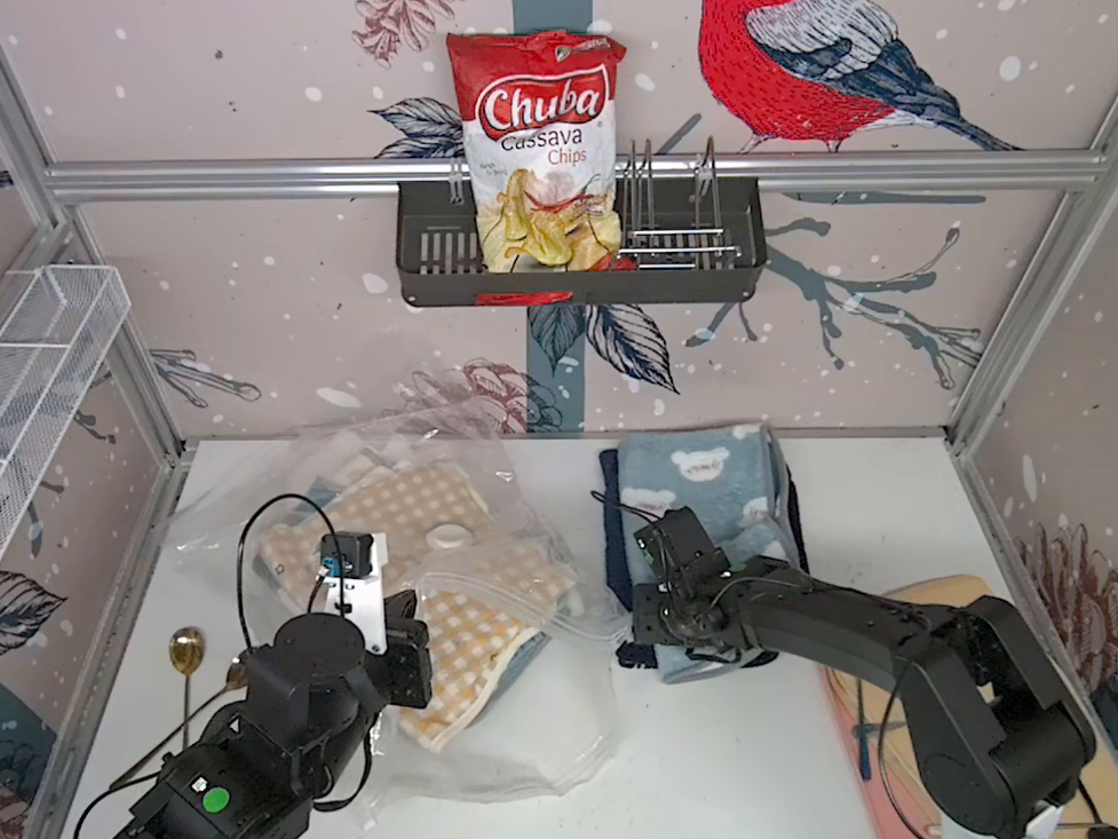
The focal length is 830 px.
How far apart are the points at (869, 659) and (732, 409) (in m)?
0.731
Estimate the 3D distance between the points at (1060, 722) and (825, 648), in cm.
15.2
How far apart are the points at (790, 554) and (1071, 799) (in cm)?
45.9
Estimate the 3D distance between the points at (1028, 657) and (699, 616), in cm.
26.2
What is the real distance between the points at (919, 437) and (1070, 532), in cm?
26.9
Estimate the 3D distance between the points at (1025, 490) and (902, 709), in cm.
75.7
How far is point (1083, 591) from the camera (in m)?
1.025
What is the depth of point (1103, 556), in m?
0.987
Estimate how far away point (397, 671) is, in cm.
63.8
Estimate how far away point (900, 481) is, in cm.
118.5
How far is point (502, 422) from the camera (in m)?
1.272
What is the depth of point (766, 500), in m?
1.070
